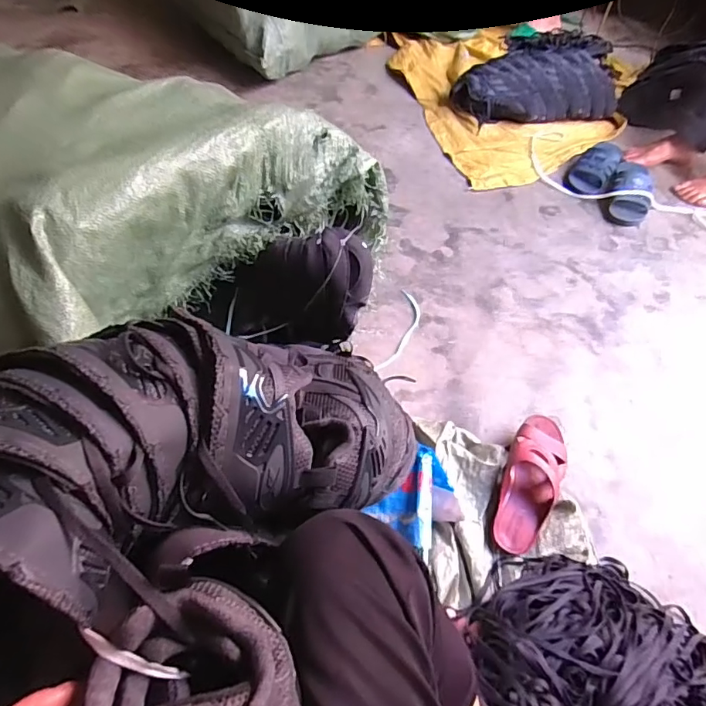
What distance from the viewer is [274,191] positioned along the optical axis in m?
0.816

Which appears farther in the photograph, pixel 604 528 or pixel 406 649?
pixel 604 528

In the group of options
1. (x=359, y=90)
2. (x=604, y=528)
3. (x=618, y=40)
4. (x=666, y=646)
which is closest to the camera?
(x=666, y=646)

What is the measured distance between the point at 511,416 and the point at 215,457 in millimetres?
694

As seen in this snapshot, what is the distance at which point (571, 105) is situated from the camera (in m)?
1.474

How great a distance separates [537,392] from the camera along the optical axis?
0.932 m

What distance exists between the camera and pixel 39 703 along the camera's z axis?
26.6 cm

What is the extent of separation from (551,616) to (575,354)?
51.3 cm

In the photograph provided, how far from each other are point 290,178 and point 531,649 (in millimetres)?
759

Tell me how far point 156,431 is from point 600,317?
0.998 metres

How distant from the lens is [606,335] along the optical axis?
102.5 centimetres

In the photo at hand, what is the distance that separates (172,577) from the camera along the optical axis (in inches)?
11.00

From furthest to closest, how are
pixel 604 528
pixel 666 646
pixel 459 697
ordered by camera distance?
pixel 604 528, pixel 666 646, pixel 459 697

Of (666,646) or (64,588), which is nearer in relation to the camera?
(64,588)

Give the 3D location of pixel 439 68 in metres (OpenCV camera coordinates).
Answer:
(0.299, -0.987, 1.710)

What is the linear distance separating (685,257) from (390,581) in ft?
3.938

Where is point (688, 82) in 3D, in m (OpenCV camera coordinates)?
(1.048, -0.845, 1.539)

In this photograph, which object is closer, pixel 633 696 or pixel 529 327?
pixel 633 696

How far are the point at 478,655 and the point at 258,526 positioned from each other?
0.394 meters

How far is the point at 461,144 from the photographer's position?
144.7cm

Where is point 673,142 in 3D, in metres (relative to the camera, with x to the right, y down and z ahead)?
(0.881, -0.579, 1.357)

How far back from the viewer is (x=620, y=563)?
75.8 centimetres

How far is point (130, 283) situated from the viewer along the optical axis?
756mm
